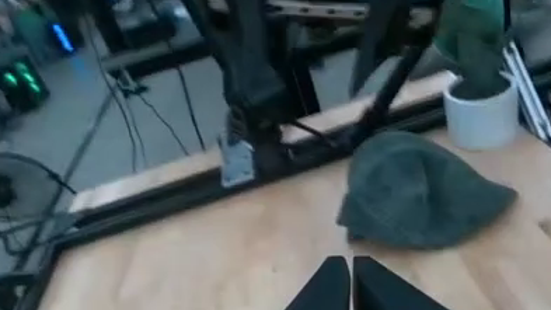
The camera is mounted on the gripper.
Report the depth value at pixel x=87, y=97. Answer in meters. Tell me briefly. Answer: Around 4.87m.
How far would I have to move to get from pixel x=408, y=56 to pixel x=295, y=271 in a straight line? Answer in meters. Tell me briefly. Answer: The distance is about 0.34m.
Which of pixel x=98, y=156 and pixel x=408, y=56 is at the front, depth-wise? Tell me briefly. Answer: That's pixel x=408, y=56.
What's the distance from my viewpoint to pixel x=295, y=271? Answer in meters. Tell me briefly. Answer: I'd estimate 0.53m.
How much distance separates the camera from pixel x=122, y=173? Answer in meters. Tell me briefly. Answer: Close to 3.10m.
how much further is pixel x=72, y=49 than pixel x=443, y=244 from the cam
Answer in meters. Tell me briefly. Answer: Around 5.60m, I think.
